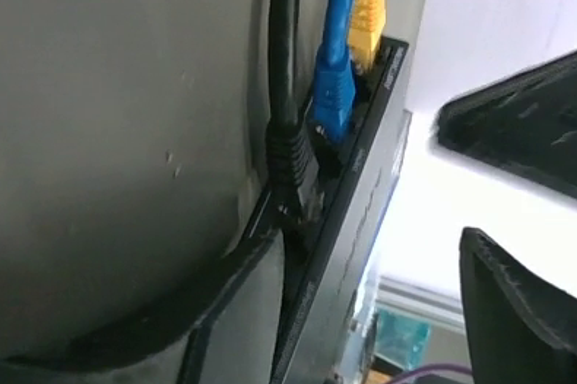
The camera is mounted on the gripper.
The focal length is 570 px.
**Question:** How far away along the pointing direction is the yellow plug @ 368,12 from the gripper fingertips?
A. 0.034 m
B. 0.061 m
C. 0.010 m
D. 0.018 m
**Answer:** B

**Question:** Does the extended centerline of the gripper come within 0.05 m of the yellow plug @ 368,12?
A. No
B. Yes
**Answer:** B

